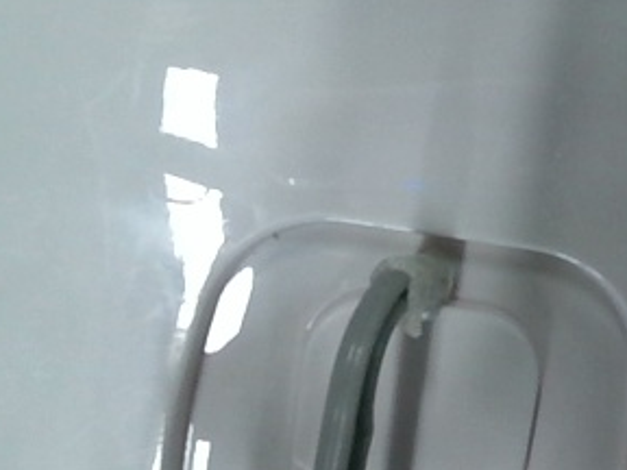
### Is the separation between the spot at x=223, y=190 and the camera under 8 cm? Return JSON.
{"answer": false}

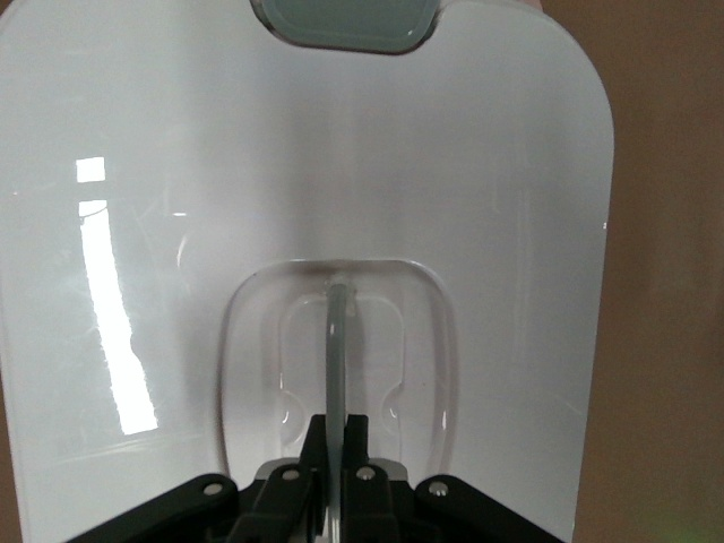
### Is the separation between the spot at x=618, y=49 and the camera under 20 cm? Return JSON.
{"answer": false}

